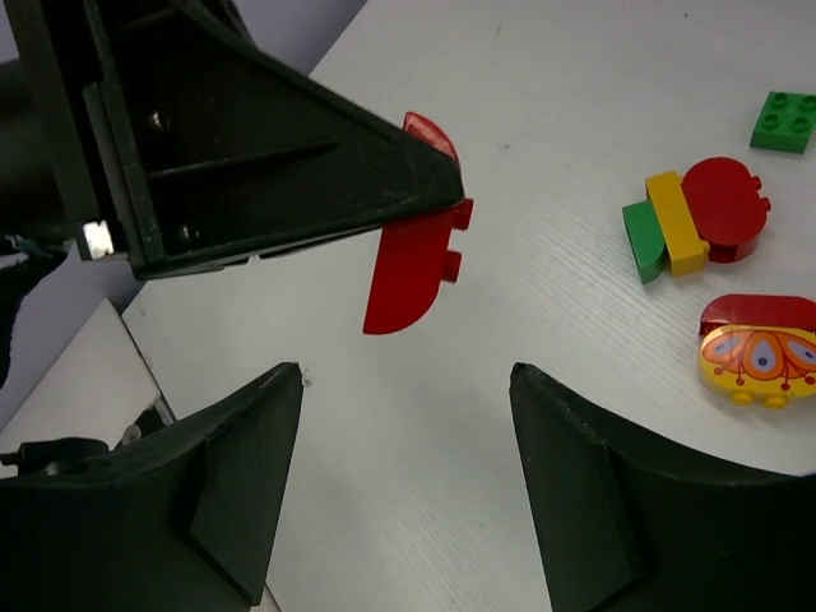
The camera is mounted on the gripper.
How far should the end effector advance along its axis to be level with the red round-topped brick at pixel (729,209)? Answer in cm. About 16.5 centimeters
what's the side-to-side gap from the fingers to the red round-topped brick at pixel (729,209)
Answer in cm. Right 20.1 centimeters
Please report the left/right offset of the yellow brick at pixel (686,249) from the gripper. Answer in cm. Right 17.7 centimeters
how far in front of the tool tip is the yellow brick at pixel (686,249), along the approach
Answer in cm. About 15.1 centimeters
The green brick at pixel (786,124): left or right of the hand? Right
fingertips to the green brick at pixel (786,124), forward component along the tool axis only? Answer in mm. About 218 millimeters
